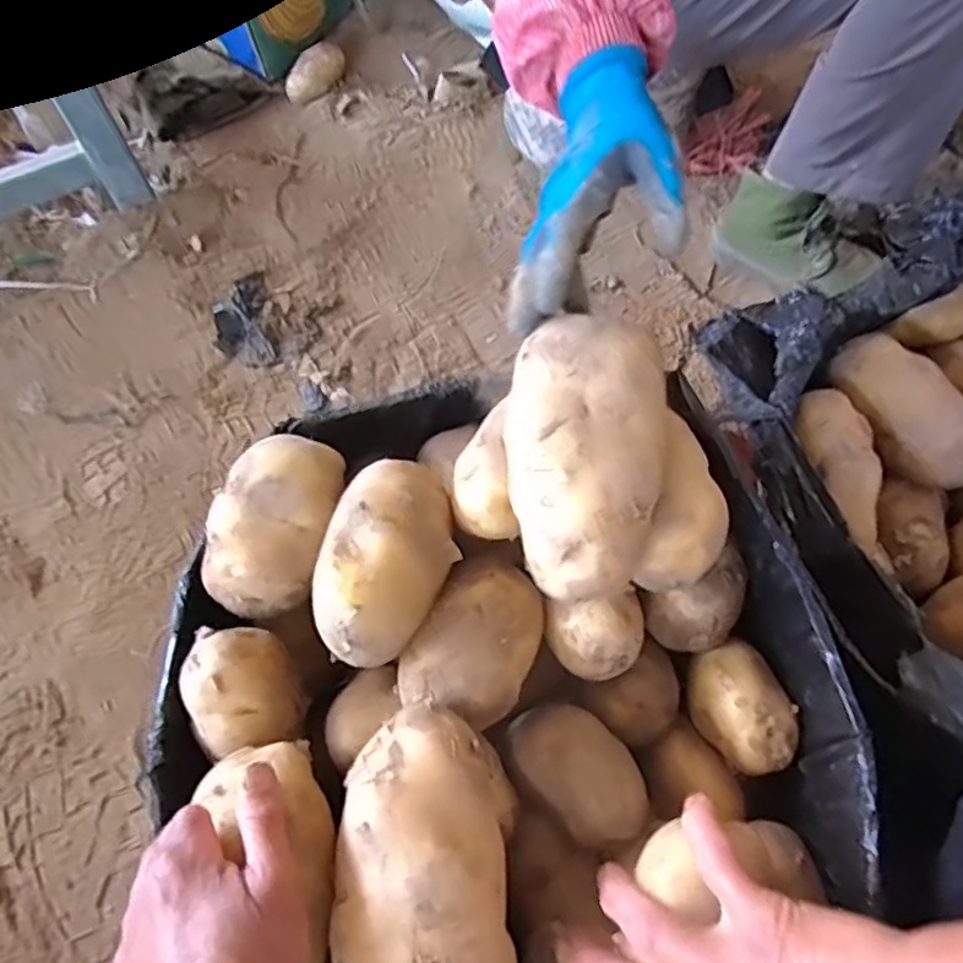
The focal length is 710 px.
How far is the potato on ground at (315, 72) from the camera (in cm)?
113.1
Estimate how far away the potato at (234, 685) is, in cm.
42.1
